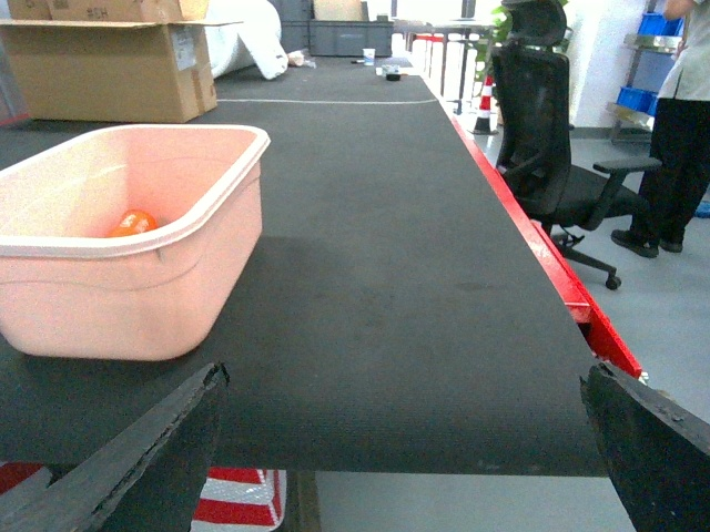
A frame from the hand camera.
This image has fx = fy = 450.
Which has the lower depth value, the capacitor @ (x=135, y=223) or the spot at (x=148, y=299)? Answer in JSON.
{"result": "spot at (x=148, y=299)"}
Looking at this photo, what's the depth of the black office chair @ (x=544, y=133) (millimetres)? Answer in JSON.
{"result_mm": 1622}
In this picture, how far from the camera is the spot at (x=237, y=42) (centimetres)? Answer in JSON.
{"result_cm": 188.4}
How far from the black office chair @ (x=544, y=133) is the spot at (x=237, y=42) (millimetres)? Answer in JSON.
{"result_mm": 1316}
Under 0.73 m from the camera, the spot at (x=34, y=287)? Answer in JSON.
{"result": true}
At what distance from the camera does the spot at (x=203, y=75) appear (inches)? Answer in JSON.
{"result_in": 52.6}
